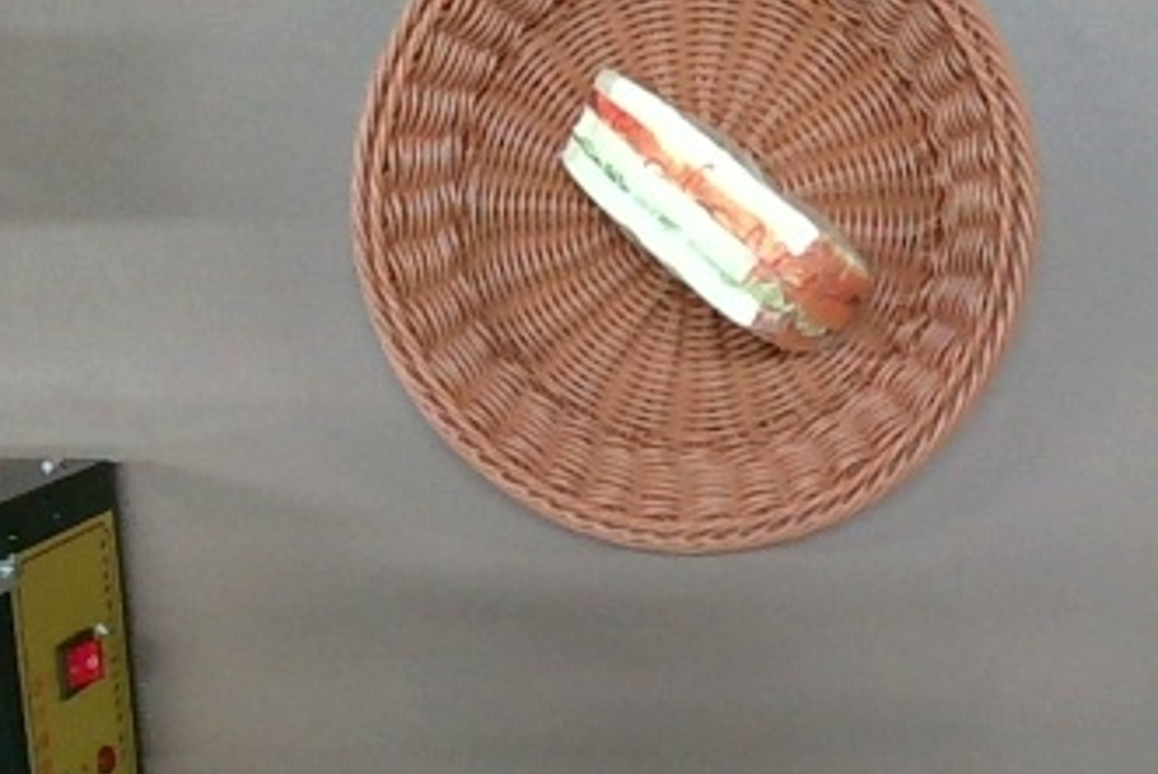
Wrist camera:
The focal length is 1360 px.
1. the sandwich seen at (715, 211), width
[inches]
~2.0 in
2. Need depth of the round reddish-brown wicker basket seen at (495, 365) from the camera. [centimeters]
~62.7 cm
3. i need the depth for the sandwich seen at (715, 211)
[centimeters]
~52.7 cm
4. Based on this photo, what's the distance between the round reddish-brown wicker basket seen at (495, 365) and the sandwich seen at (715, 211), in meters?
~0.152 m
